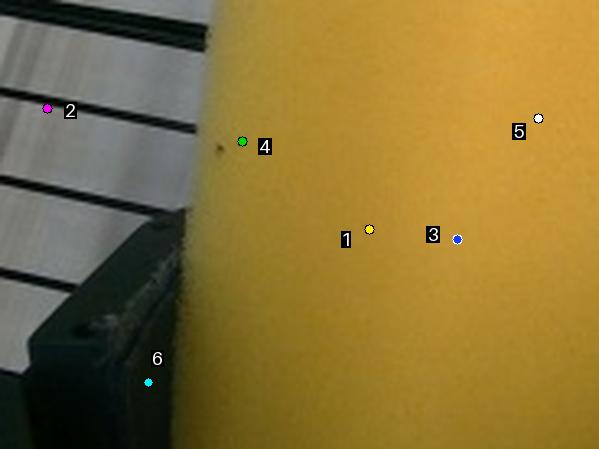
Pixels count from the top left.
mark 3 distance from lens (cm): 6.9
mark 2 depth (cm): 18.4
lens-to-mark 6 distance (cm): 7.6
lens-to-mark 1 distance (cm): 7.1
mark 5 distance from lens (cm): 6.8
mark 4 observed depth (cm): 7.7
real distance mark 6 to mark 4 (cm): 2.6
